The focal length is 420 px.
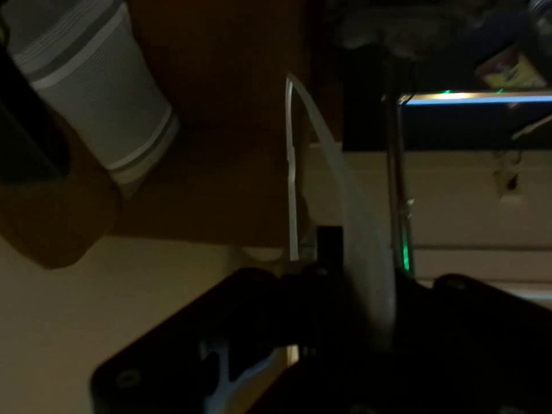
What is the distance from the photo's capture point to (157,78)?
3.781ft

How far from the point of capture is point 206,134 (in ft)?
4.359

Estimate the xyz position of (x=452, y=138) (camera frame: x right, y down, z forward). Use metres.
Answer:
(0.594, -0.230, 1.456)

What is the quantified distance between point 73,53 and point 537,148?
1.403m

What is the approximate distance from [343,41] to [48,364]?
140.7 cm

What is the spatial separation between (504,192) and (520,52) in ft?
3.128

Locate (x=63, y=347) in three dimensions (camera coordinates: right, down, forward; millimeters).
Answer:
(-749, 496, 1449)

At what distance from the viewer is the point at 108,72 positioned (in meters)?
1.003

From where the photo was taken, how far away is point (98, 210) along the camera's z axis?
1.250m

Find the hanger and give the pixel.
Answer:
[370, 247]

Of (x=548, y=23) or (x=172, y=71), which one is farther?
(x=172, y=71)

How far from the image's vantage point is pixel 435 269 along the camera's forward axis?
1.565 metres

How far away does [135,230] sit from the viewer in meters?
1.276

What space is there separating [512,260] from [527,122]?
1.659 feet

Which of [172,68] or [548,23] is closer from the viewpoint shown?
[548,23]

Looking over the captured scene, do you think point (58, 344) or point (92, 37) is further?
point (58, 344)

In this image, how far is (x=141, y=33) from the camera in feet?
3.389

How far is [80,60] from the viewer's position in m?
0.931
